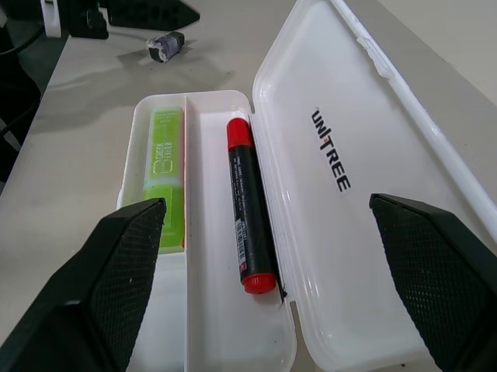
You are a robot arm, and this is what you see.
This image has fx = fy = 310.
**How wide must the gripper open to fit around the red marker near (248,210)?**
0.7 inches

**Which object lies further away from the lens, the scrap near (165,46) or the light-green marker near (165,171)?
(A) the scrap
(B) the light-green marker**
(A) the scrap

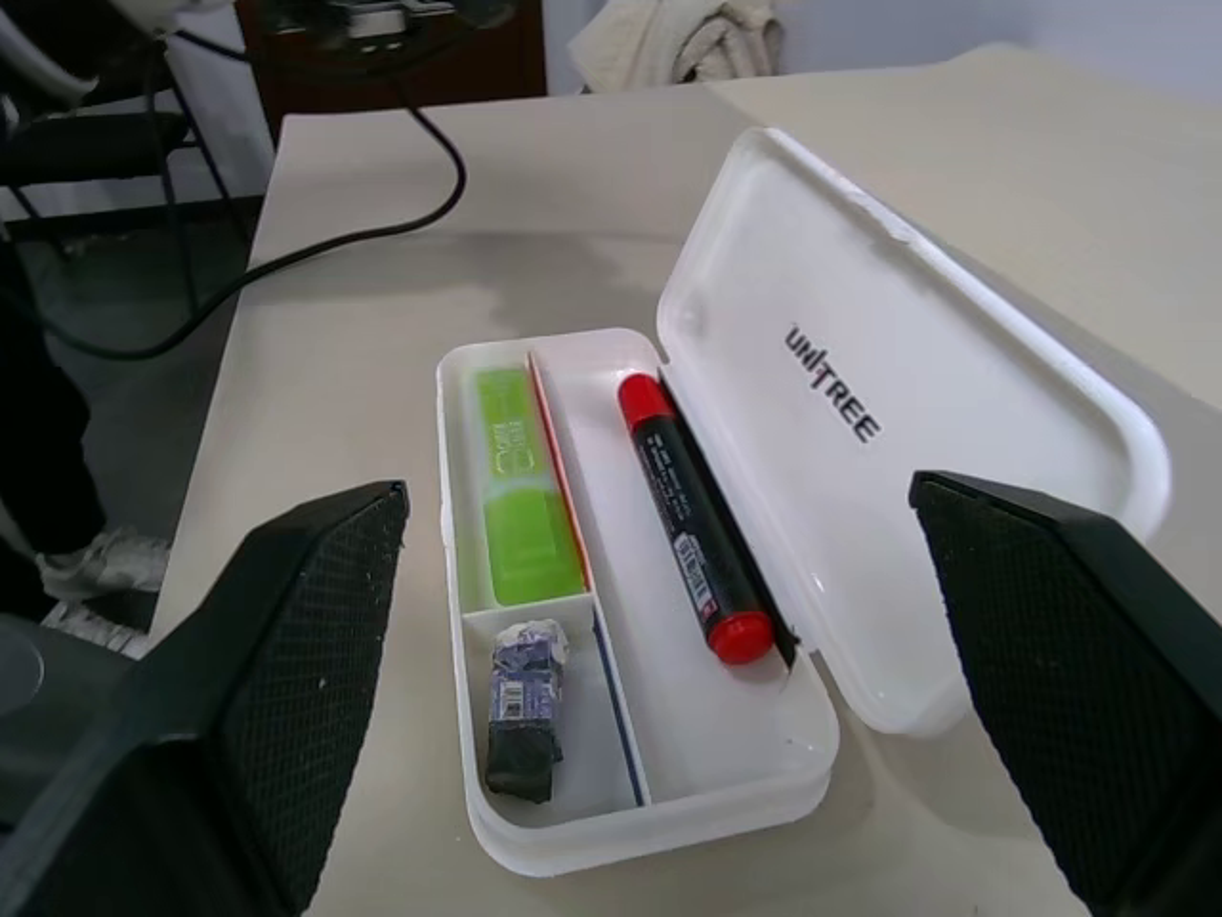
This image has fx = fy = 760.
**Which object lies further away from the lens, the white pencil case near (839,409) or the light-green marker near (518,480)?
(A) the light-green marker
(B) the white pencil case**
(A) the light-green marker

